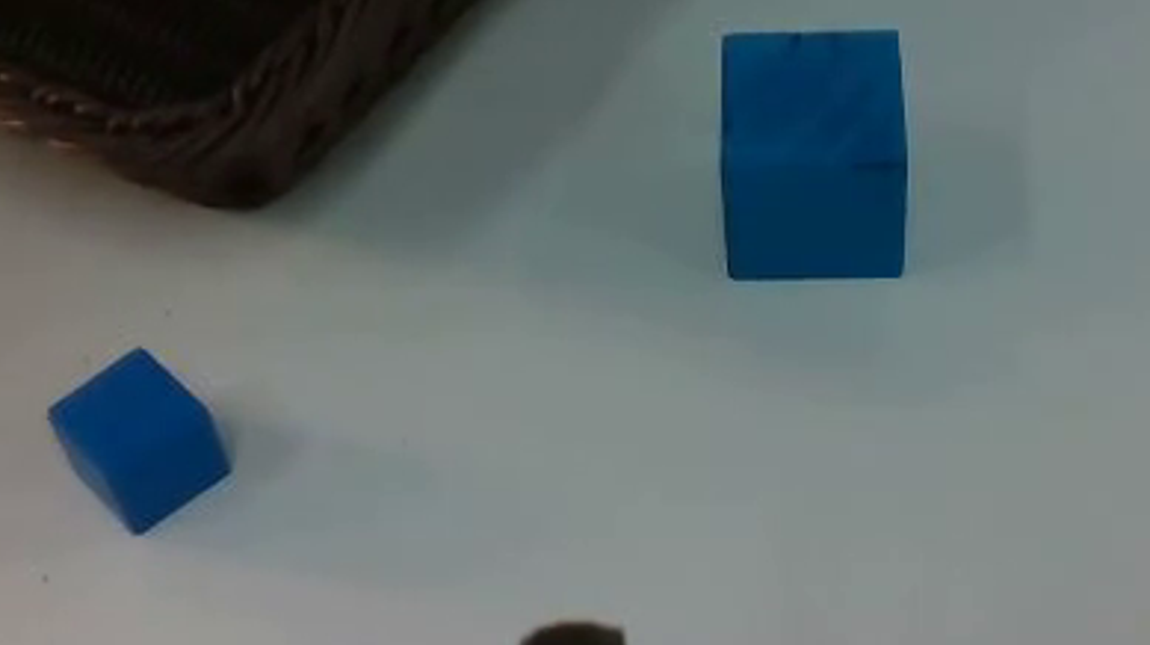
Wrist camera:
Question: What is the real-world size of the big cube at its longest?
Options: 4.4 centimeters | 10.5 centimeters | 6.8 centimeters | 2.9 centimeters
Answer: 6.8 centimeters

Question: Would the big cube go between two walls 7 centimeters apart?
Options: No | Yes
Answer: Yes

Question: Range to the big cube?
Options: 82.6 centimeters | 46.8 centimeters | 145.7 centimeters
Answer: 46.8 centimeters

